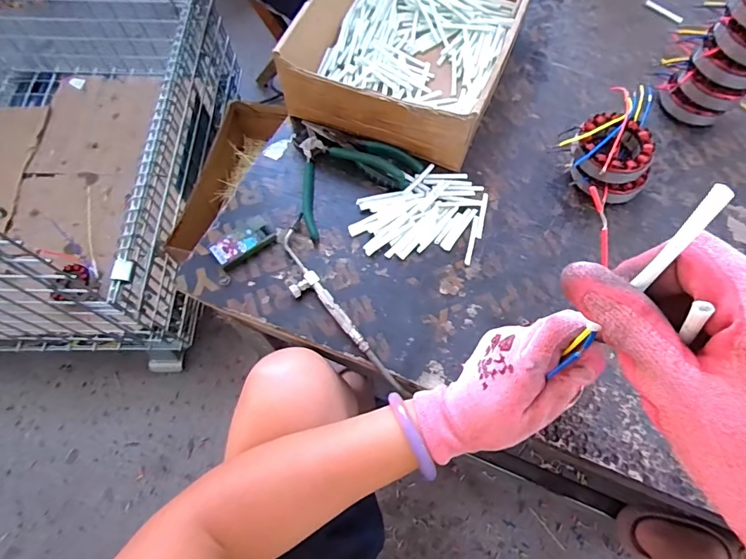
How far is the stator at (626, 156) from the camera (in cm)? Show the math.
Edge pixels: (574, 149), (655, 149)
Real size ≈ 9.3 cm
Size in pixels = 655 - 574 = 81 px
Focal length ≈ 440 px
Distance from the camera = focal length * real size / size in pixels = 440 * 9.3 / 81 = 50.5 cm
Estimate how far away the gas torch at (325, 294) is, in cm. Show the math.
Edge pixels: (287, 230), (364, 352)
Real size ≈ 15.3 cm
Size in pixels = sqrt((364 - 287)^2 + (352 - 230)^2) = 144 px
Distance from the camera = focal length * real size / size in pixels = 440 * 15.3 / 144 = 46.8 cm
